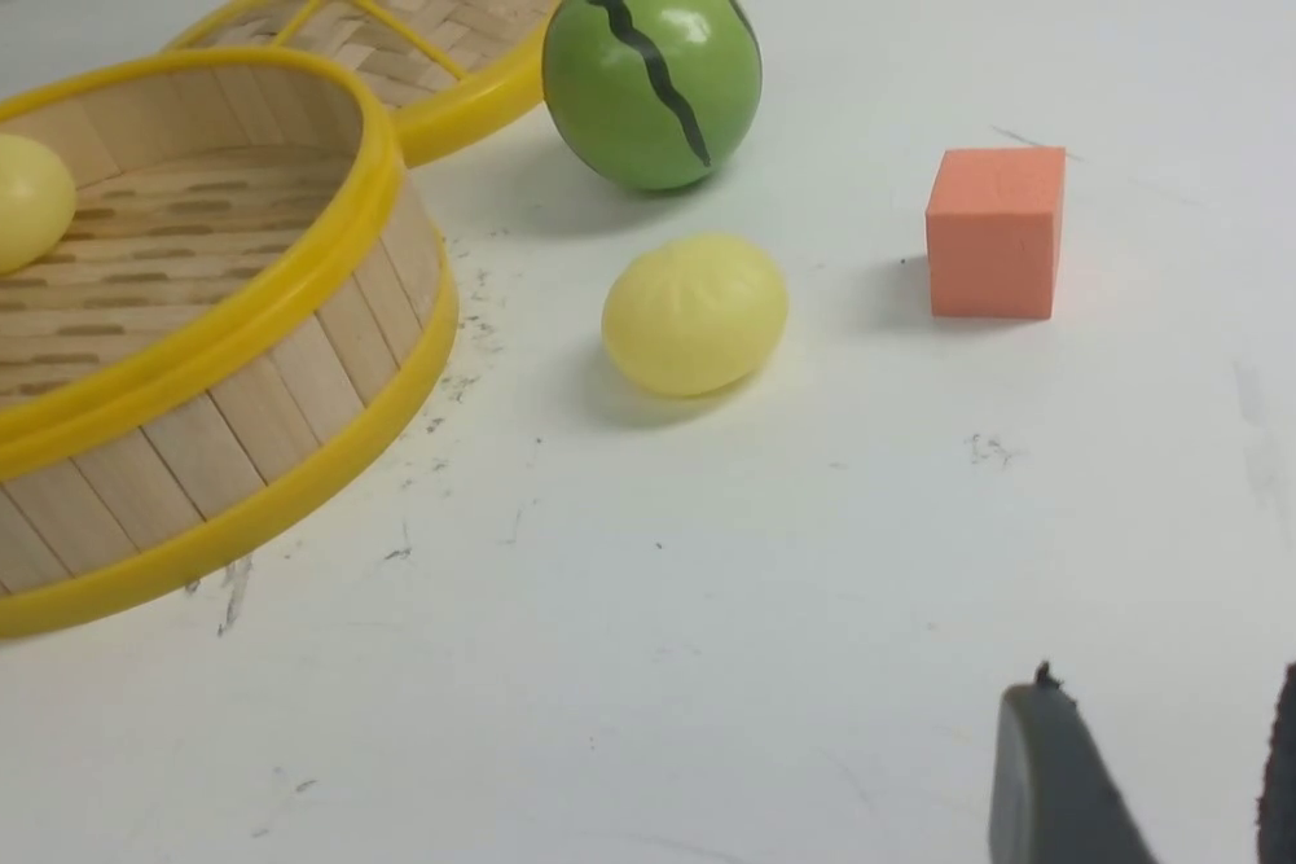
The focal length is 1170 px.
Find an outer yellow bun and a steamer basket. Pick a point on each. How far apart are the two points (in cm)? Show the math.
Outer yellow bun: pixel (697, 299), depth ≈ 31.0 cm
Steamer basket: pixel (207, 354), depth ≈ 29.5 cm
Difference across the image ≈ 12.3 cm
Depth difference = 31.0 − 29.5 = 1.5 cm
Straight-line distance = √(difference across the image² + depth difference²) = √(12.3² + 1.5²) = 12.4 cm
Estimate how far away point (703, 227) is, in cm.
39.5
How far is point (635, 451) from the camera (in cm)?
32.3
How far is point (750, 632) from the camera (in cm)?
27.0
